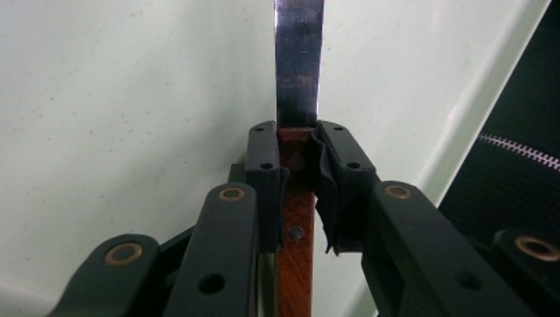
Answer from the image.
Question: Give me the range from the camera to the spot at pixel (213, 29). I need it in mm. Reply in plain English.
Answer: Looks like 106 millimeters.

Question: Would the spot at pixel (512, 296) be farther from the viewpoint than the spot at pixel (285, 74)?
Answer: No.

Question: How far apart, point to point, are the spot at pixel (225, 11) and the spot at pixel (512, 296) (mm)? Reply in plain English.
Answer: Just about 110 millimeters.

Question: So how far away from us is the spot at pixel (361, 182) in this picture (mm)? Reply in plain English.
Answer: Maybe 81 millimeters.

Question: Estimate the camera's range to the spot at pixel (300, 306). I need it in mm. Reply in plain English.
Answer: That's 114 millimeters.

Question: Can you tell if the spot at pixel (225, 11) is more than 200 millimeters away from the camera?
Answer: No.

